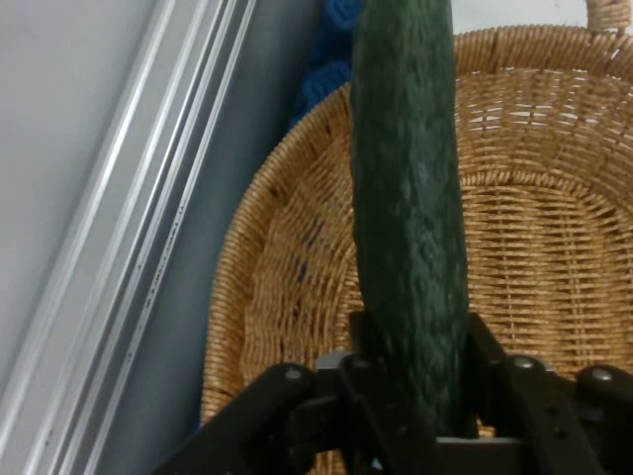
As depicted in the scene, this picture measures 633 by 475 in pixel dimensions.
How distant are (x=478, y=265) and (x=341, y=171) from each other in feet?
0.285

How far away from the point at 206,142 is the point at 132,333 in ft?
0.544

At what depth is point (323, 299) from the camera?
303 millimetres

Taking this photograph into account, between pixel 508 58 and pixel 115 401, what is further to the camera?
pixel 115 401

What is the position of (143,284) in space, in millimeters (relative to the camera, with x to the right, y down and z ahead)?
(-125, 34, 433)

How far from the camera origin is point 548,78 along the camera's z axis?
0.289m

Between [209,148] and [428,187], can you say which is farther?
[209,148]

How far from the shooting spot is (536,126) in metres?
0.306

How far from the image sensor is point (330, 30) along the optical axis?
0.660 m

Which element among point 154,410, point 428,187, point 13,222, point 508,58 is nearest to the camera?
point 428,187

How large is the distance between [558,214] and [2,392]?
0.347m

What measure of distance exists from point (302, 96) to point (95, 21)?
0.260 metres

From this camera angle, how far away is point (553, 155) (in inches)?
12.26

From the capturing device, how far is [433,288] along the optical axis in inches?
5.62

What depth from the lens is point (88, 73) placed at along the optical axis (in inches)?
16.93

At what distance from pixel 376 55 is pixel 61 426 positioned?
1.091 ft

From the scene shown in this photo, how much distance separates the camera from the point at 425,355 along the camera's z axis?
0.142 metres

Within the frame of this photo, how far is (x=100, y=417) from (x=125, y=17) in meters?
0.289

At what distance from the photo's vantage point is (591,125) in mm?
298

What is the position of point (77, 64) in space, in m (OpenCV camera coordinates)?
(-0.169, -0.122, 0.427)

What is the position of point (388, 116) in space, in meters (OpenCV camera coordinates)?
(0.017, -0.029, 0.144)

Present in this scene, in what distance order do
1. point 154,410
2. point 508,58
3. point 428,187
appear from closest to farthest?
point 428,187
point 508,58
point 154,410

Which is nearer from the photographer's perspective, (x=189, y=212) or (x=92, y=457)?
(x=92, y=457)
